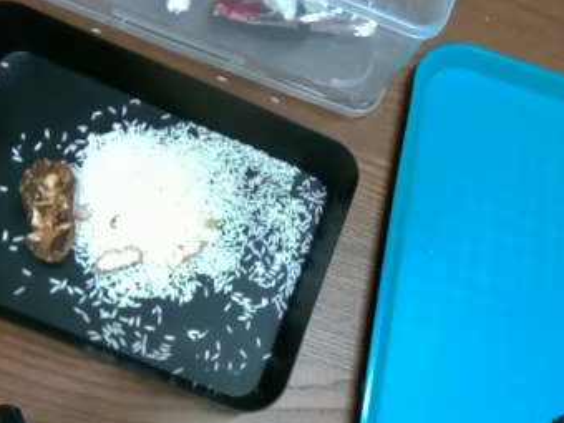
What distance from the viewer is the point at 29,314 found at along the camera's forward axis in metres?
0.326

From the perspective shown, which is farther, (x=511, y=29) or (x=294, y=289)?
(x=511, y=29)

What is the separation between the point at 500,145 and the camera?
1.435 feet

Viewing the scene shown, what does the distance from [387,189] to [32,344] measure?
26.4 centimetres

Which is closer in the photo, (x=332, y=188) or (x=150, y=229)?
(x=150, y=229)

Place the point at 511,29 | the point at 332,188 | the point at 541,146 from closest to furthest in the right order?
the point at 332,188 → the point at 541,146 → the point at 511,29

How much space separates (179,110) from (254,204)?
0.277ft

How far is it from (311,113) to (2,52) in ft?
0.720

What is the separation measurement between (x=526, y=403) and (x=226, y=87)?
1.036ft

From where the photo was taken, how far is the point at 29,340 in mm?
324

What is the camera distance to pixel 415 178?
41.1 cm

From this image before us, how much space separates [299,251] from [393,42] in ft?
0.490

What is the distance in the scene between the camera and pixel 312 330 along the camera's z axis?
359mm

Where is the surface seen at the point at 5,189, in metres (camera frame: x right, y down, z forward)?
(-0.177, -0.014, 0.348)

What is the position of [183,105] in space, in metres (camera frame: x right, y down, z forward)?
(-0.068, -0.073, 0.379)

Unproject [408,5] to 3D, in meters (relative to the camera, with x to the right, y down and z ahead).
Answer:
(0.098, -0.158, 0.423)

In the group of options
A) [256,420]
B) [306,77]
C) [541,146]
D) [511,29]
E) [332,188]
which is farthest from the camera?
[511,29]

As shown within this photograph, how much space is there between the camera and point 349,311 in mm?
370

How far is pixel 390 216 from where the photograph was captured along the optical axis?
0.385 metres

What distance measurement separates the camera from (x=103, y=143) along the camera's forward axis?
37.1 centimetres

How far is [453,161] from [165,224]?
227mm

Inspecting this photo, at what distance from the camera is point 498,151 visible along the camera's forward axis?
436 mm
